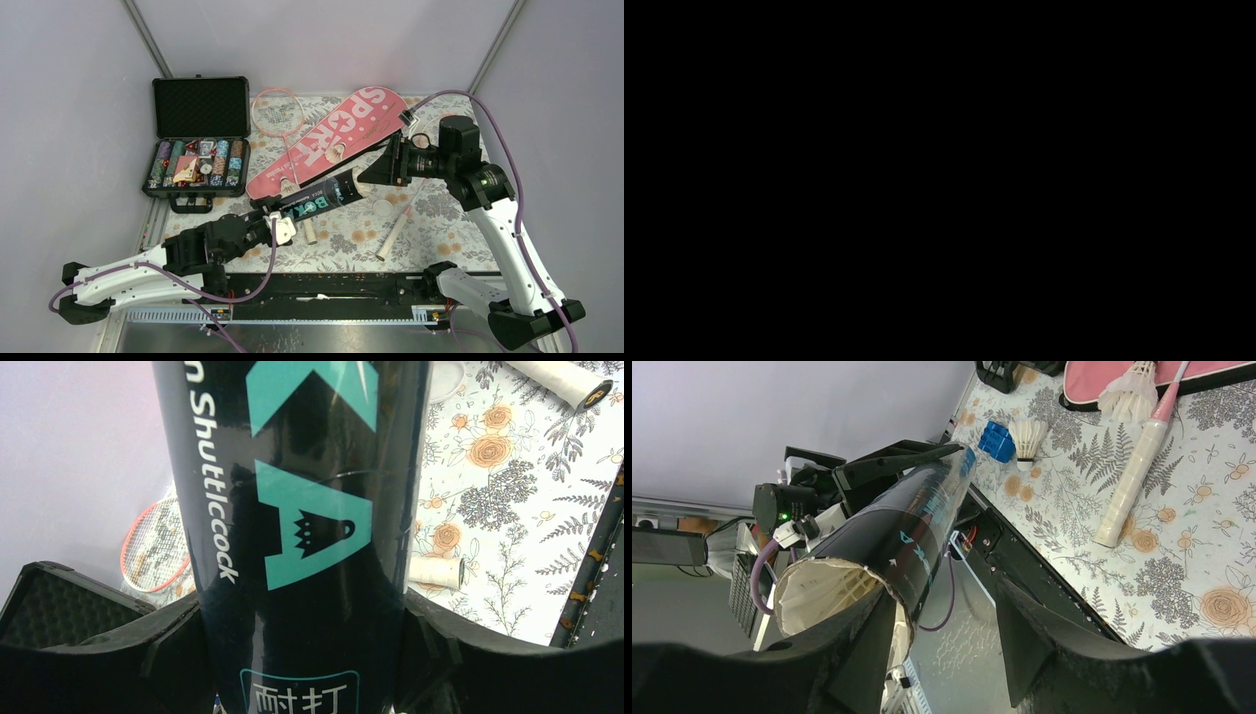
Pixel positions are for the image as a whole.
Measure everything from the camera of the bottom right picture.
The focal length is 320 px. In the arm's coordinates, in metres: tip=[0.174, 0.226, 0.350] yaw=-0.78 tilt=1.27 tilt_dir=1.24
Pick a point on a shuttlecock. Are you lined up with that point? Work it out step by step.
Shuttlecock: at (831, 582)
Where the gripper would land if it went straight down: (1204, 585)
Offset right in the image ≈ -0.034 m
Offset up in the image ≈ -0.001 m
Image right, in the arm's axes = (cos(yaw), sin(yaw)) = (cos(-0.78), sin(-0.78)) = (0.711, -0.703)
Image up, in the arm's axes = (-sin(yaw), cos(yaw)) = (0.703, 0.711)
Move = offset right × image right + offset up × image up = -0.034 × (0.711, -0.703) + (-0.001) × (0.703, 0.711) = (-0.025, 0.023) m
Target = tip + move = (0.174, 0.226) + (-0.025, 0.023) = (0.149, 0.249) m
Length of the move = √((-0.025)² + 0.023²) = 0.034 m
Lined up (within 0.02 m)? 0.034 ≥ 0.02, so no
